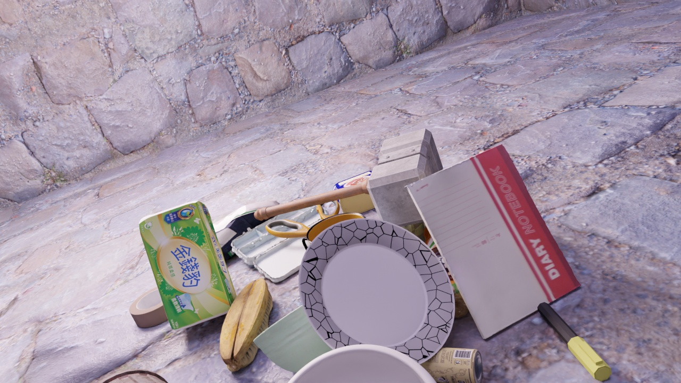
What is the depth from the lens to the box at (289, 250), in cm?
97.8
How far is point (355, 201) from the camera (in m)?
1.049
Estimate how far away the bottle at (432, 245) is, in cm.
68.2
